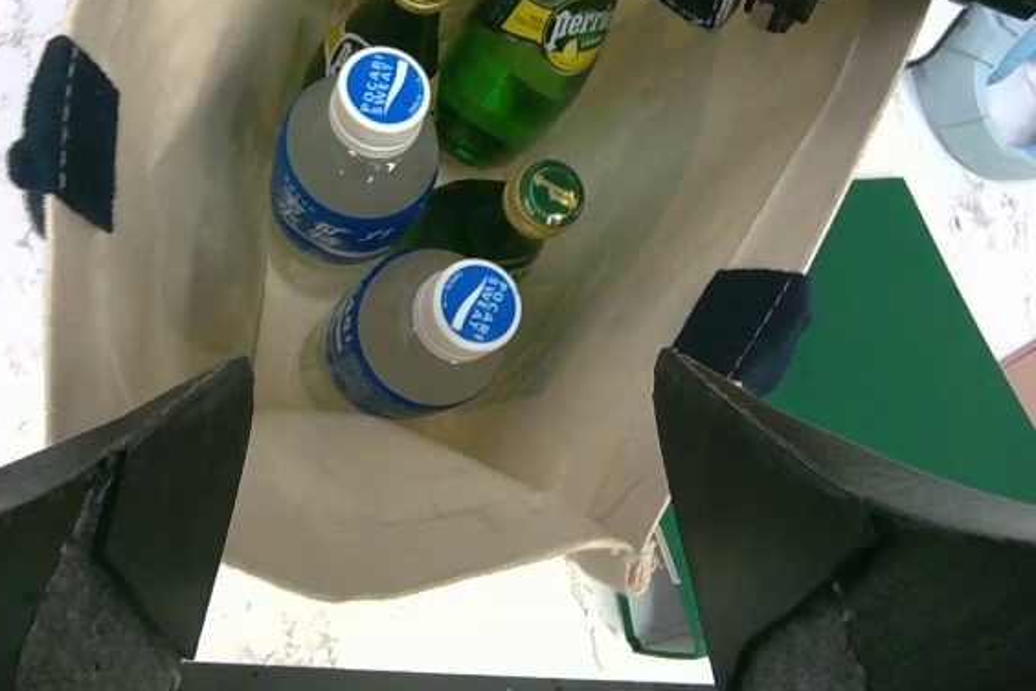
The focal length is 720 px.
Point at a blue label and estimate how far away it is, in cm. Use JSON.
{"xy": [384, 85], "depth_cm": 22.7}
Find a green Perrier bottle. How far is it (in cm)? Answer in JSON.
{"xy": [504, 223], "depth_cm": 29.5}
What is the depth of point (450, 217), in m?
0.316
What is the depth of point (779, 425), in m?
0.102
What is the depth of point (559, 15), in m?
0.298
